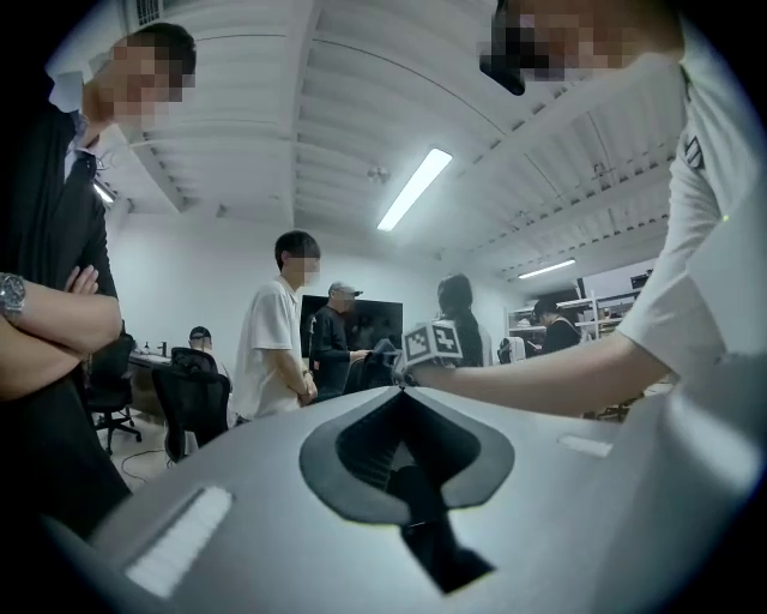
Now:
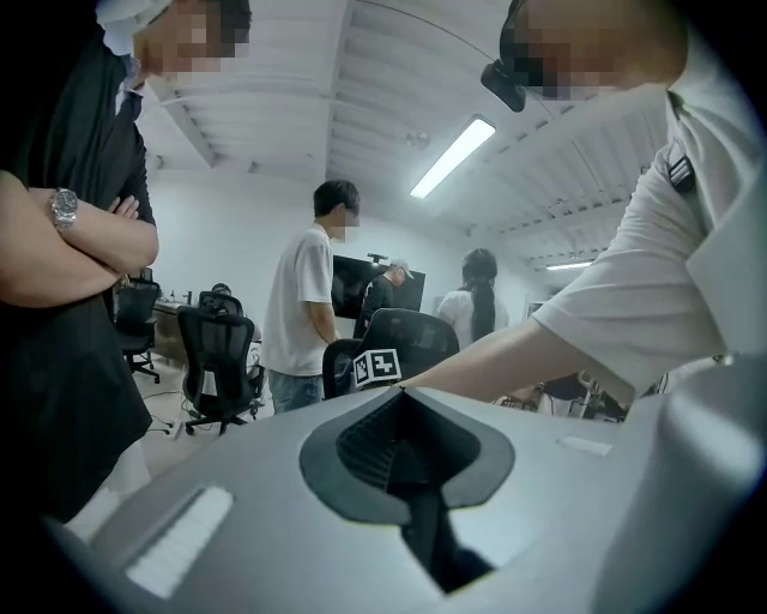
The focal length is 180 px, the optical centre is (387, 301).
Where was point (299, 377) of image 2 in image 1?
hidden
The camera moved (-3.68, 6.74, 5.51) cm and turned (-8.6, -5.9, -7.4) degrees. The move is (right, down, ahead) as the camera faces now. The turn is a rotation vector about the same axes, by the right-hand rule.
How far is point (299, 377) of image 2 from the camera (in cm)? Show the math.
Same point in image 1: hidden, so can't triangulate
Depth by eye ≈ 77.3 cm
